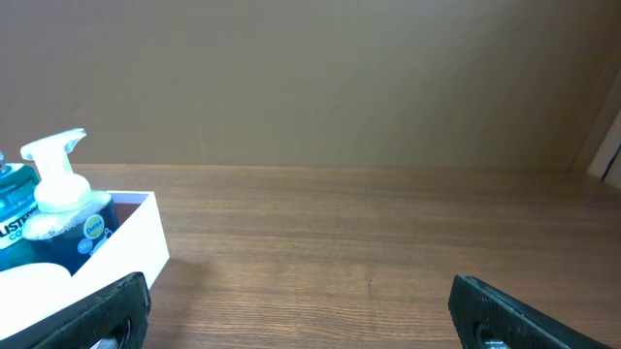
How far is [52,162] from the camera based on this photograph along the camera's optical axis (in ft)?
0.91

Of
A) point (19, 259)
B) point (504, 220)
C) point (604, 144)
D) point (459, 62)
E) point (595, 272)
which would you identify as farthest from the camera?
point (604, 144)

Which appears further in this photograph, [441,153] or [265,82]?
[441,153]

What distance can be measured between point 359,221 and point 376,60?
28.4 centimetres

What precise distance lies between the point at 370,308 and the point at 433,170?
0.39 metres

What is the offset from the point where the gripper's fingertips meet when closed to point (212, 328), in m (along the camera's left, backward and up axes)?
(0.090, -0.203, -0.112)

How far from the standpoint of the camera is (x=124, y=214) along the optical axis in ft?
1.17

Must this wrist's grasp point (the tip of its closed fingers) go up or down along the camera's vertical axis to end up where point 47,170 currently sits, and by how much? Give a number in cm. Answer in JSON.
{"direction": "up", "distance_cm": 3.8}

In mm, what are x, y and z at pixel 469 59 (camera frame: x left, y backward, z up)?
(-280, -542, 198)

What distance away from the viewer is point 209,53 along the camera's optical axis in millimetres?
547

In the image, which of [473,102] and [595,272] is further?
[473,102]

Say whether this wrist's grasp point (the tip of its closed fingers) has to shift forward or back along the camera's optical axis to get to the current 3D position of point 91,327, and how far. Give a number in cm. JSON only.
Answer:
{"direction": "back", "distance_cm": 2.6}

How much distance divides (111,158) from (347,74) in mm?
503

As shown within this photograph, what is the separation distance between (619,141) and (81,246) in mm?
827

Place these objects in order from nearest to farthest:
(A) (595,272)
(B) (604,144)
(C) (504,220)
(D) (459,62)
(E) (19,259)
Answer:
(E) (19,259)
(A) (595,272)
(C) (504,220)
(D) (459,62)
(B) (604,144)

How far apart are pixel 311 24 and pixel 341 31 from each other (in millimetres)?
50

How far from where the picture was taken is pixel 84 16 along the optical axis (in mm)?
524

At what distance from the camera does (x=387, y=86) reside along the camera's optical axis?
56.6 cm

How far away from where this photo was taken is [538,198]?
527 mm

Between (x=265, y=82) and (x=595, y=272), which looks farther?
(x=265, y=82)

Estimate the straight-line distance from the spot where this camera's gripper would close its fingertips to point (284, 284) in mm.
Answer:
271

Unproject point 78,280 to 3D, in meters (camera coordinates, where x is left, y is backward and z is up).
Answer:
(0.172, -0.234, -0.080)

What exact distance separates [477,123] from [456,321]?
1.933ft

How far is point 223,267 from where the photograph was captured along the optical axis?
1.225 ft

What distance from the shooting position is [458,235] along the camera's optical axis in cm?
43.5

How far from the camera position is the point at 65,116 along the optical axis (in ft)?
1.98

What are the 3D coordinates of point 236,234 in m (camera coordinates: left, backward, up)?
(0.098, -0.433, -0.083)
